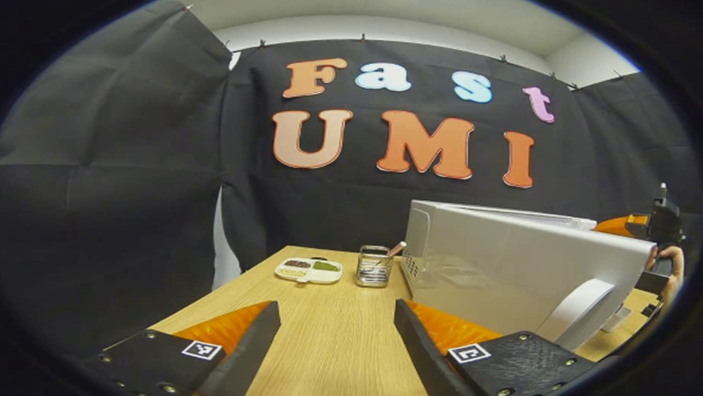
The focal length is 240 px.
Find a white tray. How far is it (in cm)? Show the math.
Location: (321, 277)
Endpoints: (275, 268), (342, 273)
Apparent span = √((342 - 275)² + (273 - 268)²) = 67 px
Physical span ≈ 17.4 cm
Distance from the camera = focal length × physical span / apparent span = 240 × 17.4 / 67 = 62.3 cm
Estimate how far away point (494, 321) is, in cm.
20.4
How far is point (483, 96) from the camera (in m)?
0.797
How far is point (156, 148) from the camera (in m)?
0.696
